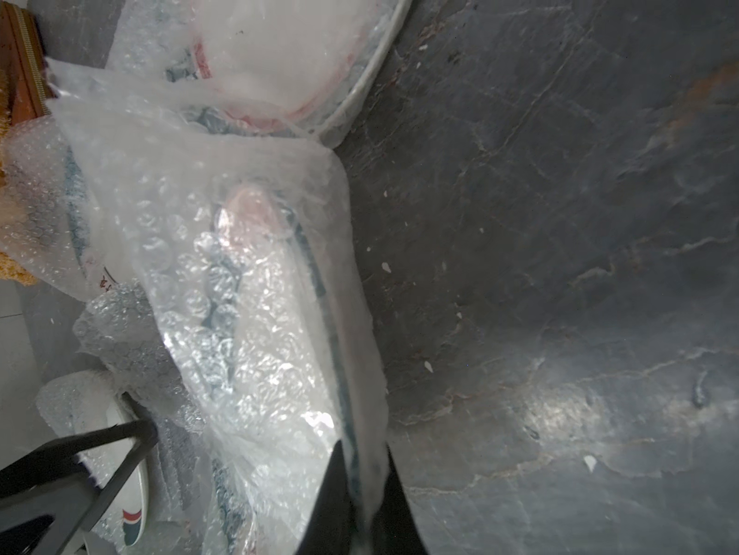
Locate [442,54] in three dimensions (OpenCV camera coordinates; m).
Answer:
(0.035, -0.098, 0.147)

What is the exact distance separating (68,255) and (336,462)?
1.404 feet

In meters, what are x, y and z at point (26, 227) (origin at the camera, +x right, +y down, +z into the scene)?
(-0.380, -0.051, 0.341)

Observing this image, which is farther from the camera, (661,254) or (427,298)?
(427,298)

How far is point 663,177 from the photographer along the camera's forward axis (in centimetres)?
11.5

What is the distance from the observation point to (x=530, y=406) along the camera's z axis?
0.148 m

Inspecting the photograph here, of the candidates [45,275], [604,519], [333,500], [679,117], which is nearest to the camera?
[333,500]

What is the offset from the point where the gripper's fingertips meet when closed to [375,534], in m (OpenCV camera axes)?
(0.001, -0.002, -0.032)

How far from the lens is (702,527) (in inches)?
4.81

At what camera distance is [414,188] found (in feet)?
0.533

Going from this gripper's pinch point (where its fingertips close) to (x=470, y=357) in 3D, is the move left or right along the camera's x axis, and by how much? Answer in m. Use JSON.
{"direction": "right", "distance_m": 0.051}

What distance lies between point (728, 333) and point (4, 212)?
58.7 centimetres

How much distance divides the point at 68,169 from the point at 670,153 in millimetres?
483

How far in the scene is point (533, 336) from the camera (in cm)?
14.3

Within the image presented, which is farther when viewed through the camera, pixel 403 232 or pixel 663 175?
pixel 403 232

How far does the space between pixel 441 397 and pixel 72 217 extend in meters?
0.425

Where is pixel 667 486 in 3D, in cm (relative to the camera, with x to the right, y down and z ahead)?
(12.1, 7.9, 12.6)

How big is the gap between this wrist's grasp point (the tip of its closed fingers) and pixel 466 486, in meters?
0.105

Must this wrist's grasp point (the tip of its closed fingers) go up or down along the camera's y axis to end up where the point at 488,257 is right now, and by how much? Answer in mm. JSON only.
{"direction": "up", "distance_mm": 60}

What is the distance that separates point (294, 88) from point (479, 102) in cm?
10.1

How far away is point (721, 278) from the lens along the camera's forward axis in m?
0.111

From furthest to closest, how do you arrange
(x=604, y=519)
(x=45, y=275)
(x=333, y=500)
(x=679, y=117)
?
(x=45, y=275) → (x=604, y=519) → (x=679, y=117) → (x=333, y=500)

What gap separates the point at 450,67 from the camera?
5.78 inches

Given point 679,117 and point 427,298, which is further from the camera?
point 427,298

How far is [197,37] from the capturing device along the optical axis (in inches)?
7.95

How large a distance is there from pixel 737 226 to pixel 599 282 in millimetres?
43

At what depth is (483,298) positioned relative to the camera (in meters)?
0.152
